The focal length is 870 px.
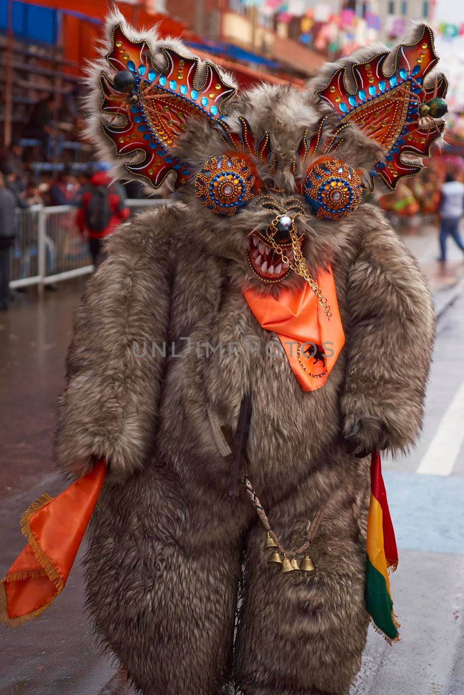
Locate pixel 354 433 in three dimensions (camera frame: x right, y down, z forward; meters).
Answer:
(0.35, 0.24, 2.48)

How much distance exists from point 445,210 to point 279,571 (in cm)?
1547

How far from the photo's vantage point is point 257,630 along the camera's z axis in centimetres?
252

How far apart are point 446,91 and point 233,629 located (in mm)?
1809

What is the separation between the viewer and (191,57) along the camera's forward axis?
2.61 metres

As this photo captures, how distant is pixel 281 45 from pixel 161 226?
99.3 ft

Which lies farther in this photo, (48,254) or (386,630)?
(48,254)

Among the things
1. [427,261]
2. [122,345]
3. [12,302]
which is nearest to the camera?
[122,345]

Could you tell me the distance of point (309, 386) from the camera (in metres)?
2.45

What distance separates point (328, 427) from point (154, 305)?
63cm

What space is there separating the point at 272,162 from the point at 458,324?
29.6 feet

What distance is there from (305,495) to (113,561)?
605mm

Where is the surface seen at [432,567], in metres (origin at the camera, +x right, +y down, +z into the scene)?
(0.98, 1.08, 4.26)

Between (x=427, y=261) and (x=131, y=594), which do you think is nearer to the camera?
(x=131, y=594)

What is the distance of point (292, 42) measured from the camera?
32155 millimetres

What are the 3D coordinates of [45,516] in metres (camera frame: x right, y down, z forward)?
(-0.54, 0.48, 2.49)

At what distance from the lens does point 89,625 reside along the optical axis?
3.63 meters

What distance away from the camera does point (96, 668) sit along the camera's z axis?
331cm

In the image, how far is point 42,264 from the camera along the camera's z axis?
480 inches

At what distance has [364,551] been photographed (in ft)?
8.55

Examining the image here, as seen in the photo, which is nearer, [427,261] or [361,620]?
[361,620]

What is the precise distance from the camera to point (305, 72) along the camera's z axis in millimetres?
31421

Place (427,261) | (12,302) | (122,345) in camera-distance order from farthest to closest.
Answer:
1. (427,261)
2. (12,302)
3. (122,345)
